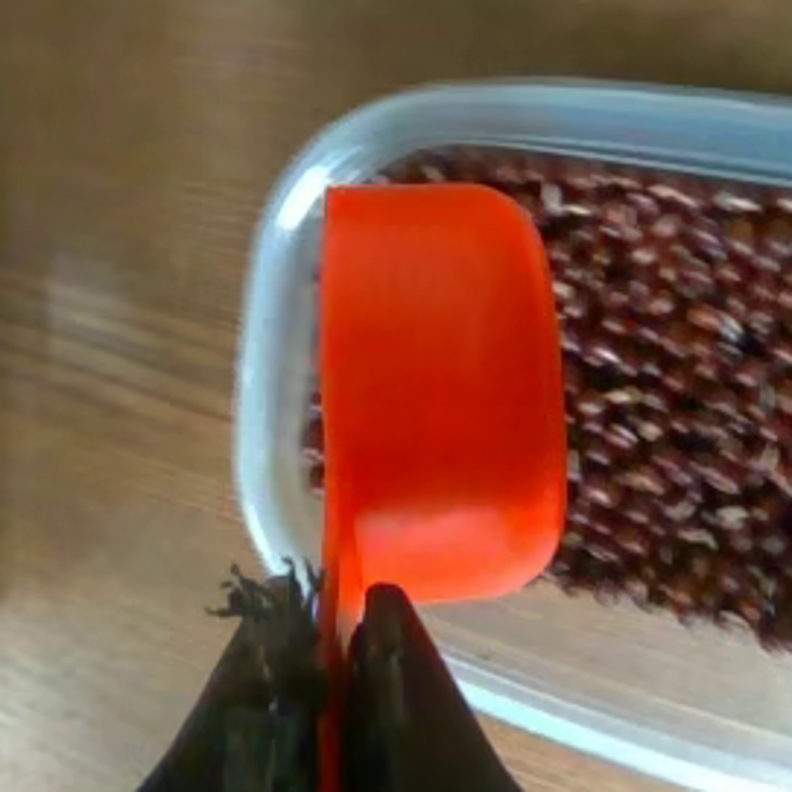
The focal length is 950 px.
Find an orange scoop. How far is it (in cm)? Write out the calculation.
Location: (436, 337)
Edge pixels: (329, 494), (563, 496)
Size in pixels = sqrt((563 - 329)^2 + (496 - 494)^2) = 234 px
Real size ≈ 2.7 cm
Depth = focal length * real size / size in pixels = 950 * 2.7 / 234 = 11.0 cm
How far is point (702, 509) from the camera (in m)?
0.198
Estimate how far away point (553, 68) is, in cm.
23.4
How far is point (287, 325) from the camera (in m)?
0.192
